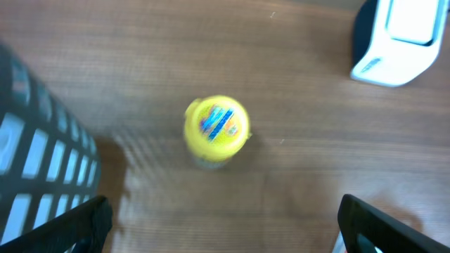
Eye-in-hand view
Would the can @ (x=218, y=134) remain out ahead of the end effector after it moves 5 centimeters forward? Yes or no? yes
